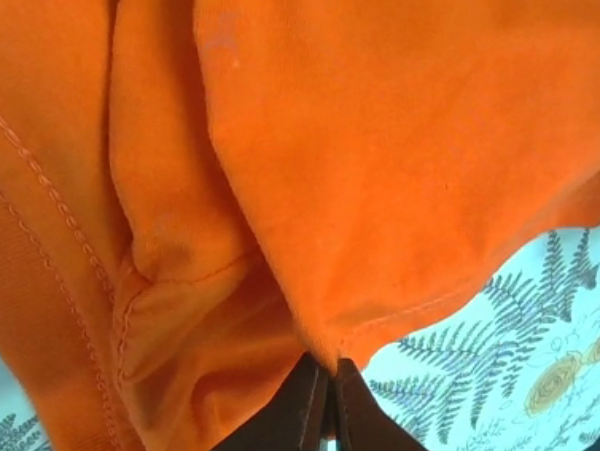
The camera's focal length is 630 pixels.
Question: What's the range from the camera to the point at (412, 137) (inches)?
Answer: Looks like 6.1 in.

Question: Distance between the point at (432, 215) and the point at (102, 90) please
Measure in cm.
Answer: My estimate is 8.5 cm.

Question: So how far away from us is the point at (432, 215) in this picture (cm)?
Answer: Its depth is about 16.1 cm.

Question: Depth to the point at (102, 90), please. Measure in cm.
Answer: It's roughly 11.7 cm from the lens.

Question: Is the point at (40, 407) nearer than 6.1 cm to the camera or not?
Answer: no

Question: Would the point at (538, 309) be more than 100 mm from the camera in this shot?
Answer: yes

